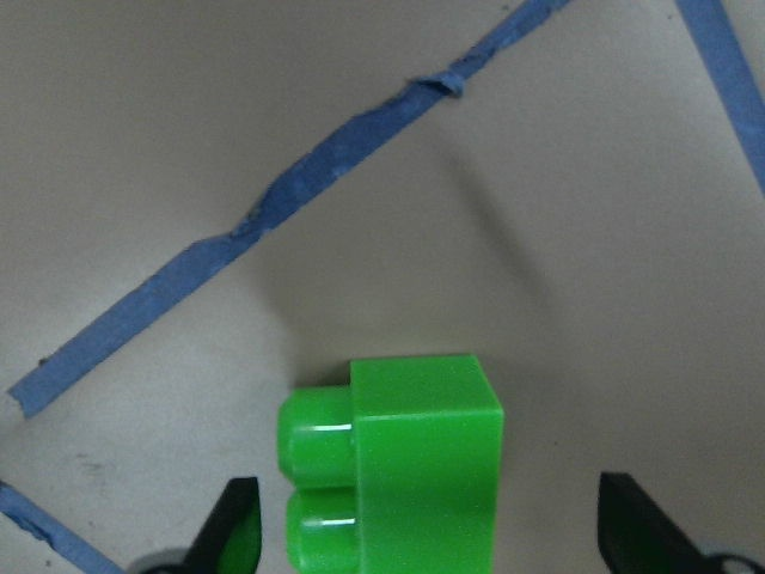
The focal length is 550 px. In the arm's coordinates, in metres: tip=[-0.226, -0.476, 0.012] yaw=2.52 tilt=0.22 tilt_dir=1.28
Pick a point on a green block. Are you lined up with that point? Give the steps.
Green block: at (395, 468)
Spot straight below the gripper: (427, 491)
Error right in the image ≈ -0.011 m
Error up in the image ≈ 0.018 m
Image right, in the arm's axes = (cos(yaw), sin(yaw)) = (cos(2.52), sin(2.52)) = (-0.813, 0.582)
Image up, in the arm's axes = (-sin(yaw), cos(yaw)) = (-0.582, -0.813)
Move = error right * image right + error up * image up = -0.011 * (-0.813, 0.582) + 0.018 * (-0.582, -0.813) = (-0.002, -0.021) m
Target = tip + move = (-0.226, -0.476) + (-0.002, -0.021) = (-0.228, -0.497) m
Length of the move = sqrt((-0.002)^2 + (-0.021)^2) = 0.021 m
Lined up (within 0.02 m)? 0.021 >= 0.02, so no
